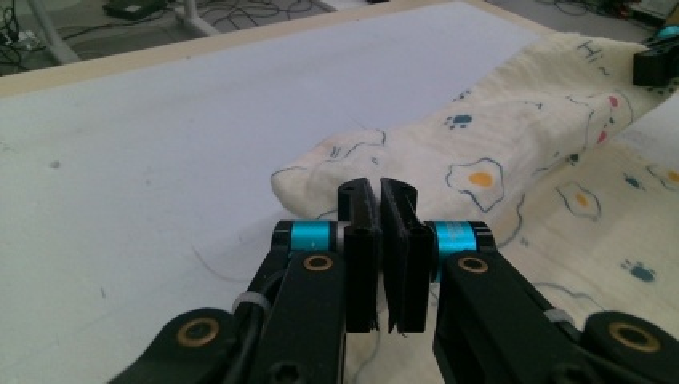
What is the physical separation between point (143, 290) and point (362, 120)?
185 mm

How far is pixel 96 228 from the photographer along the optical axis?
0.599 ft

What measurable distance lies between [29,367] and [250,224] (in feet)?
0.346

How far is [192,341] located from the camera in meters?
0.054

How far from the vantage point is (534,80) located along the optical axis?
22.6cm

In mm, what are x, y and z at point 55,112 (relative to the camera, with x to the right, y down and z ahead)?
(-200, -56, 243)

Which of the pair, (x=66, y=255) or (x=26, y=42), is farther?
(x=26, y=42)

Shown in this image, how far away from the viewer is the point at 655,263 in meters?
0.204

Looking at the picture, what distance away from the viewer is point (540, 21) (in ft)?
7.755

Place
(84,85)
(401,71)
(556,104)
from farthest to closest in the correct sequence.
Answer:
(401,71) > (84,85) > (556,104)

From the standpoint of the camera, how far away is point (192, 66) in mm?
302

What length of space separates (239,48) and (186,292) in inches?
9.89

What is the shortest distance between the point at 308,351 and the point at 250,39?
357 millimetres

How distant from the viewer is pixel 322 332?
54mm

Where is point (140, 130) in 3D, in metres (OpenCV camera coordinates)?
(-0.138, -0.043, 0.239)

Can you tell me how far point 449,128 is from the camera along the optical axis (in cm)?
19.6

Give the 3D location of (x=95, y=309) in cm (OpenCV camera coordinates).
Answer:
(-10.9, 5.3, 15.4)

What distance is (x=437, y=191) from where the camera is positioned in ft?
0.539

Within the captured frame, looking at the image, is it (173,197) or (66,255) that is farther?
(173,197)

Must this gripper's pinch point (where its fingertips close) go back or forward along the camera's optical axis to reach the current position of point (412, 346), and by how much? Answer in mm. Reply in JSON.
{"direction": "forward", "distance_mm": 43}

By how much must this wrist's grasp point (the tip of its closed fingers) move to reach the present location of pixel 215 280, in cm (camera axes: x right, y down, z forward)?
(-7.0, 3.6, 5.5)

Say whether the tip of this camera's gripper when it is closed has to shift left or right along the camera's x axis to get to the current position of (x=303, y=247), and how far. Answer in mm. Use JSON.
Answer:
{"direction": "left", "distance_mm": 18}

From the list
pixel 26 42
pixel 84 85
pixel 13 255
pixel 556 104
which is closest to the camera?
pixel 13 255

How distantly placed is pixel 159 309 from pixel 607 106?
278 mm

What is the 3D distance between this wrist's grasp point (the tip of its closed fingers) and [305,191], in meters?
0.056

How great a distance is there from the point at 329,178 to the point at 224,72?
0.195 m

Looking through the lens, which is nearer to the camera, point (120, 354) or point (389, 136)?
point (120, 354)
